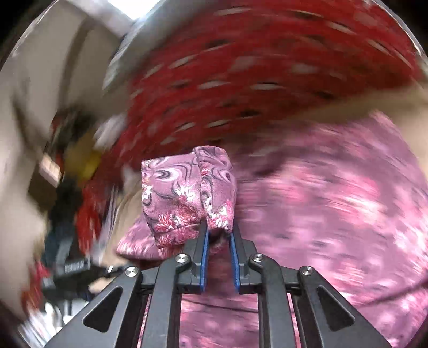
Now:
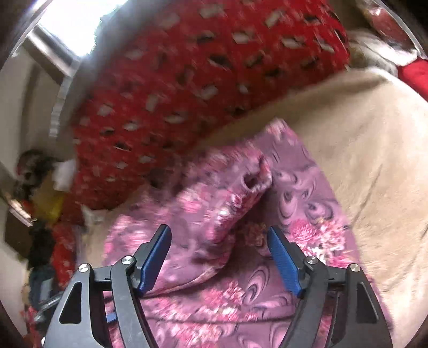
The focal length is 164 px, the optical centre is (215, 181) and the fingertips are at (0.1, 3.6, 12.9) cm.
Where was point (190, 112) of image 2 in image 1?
[281, 84]
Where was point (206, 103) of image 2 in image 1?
[298, 79]
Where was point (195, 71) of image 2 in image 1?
[300, 42]
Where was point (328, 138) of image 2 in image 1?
[419, 142]
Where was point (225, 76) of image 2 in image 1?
[323, 56]
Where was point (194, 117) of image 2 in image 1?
[282, 90]
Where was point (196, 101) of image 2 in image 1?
[290, 73]
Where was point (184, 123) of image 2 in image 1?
[270, 93]
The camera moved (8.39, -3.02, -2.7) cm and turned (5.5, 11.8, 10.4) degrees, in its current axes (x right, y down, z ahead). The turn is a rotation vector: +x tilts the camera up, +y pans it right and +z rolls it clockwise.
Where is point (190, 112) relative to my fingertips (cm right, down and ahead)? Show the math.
In image 1: (281, 84)
Lens distortion: too large to triangulate
Depth by eye ≈ 30.3 cm
Right of the camera ≈ -5.1 cm
Down from the camera ≈ -13.7 cm
From the fingertips = (right, down, depth) - fingertips = (-5.1, -13.7, 30.3) - (0.1, 3.6, 12.9) = (-5.2, -17.3, 17.4) cm
Between the fingers? no
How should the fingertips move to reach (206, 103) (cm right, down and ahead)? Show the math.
In image 1: (298, 79)
Lens distortion: too large to triangulate
Depth by eye ≈ 29.4 cm
Right of the camera ≈ -1.8 cm
Down from the camera ≈ -15.2 cm
From the fingertips = (right, down, depth) - fingertips = (-1.8, -15.2, 29.4) - (0.1, 3.6, 12.9) = (-1.9, -18.8, 16.5) cm
Between the fingers? no
